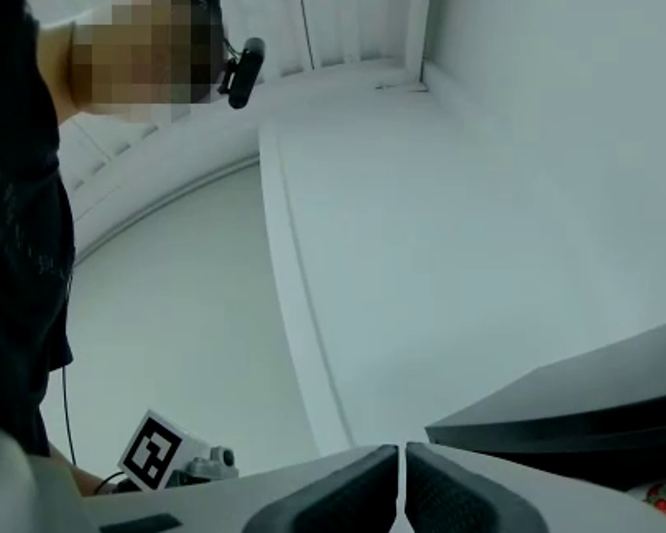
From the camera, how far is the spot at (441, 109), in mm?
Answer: 1263 mm from the camera.
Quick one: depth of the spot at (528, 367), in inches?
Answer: Somewhere near 22.2 in.
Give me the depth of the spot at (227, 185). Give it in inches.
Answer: Somewhere near 59.0 in.
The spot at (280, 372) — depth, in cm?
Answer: Somewhere near 92.4 cm.
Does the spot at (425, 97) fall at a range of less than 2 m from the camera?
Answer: Yes.
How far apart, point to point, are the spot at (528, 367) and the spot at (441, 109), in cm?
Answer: Looks like 140.5 cm.
